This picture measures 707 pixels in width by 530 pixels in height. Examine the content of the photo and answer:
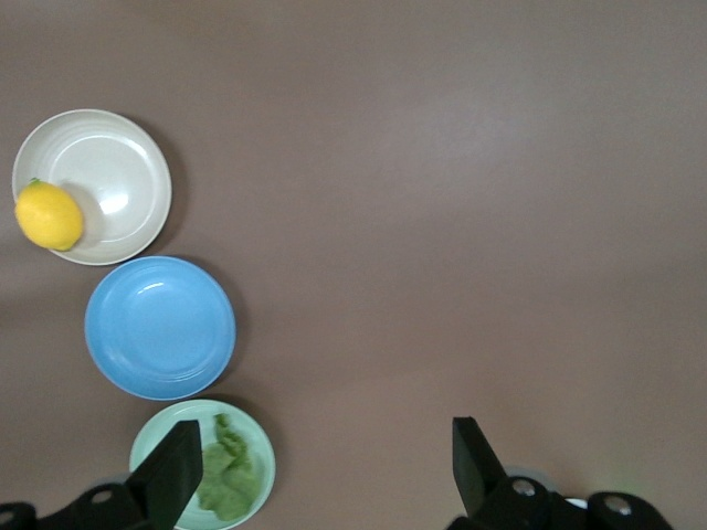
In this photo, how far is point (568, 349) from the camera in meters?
0.604

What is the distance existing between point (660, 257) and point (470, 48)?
387 mm

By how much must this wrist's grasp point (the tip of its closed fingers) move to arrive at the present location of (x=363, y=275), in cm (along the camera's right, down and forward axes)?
(2.1, -4.8, 41.5)

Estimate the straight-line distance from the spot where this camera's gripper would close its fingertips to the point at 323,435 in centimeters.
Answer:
48.8

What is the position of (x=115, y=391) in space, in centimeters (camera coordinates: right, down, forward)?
(-33.7, 17.5, 59.4)

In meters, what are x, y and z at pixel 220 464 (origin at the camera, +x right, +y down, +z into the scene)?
(-0.186, 0.270, 0.581)

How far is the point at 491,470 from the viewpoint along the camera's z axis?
113 millimetres

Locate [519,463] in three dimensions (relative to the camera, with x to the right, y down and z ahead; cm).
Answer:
(24.0, 28.9, 62.4)

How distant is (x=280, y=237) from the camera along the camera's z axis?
56.7cm

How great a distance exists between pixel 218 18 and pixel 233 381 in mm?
475

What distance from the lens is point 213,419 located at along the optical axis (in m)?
0.582

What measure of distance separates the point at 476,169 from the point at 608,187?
18.3 centimetres

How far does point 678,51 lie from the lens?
548mm

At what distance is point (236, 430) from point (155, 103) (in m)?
0.446

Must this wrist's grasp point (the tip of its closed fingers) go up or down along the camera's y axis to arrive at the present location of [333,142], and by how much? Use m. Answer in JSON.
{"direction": "up", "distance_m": 0.220}

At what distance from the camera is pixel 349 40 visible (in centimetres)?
53.9

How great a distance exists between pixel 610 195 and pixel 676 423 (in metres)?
0.357

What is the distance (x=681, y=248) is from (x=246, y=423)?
648 mm

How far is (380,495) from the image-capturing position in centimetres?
62.4

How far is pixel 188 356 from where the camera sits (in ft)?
1.929

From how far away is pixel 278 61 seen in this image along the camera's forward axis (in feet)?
1.772

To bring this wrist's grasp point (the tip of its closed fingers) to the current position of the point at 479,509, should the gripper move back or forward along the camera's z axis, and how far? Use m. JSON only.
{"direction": "back", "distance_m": 0.067}
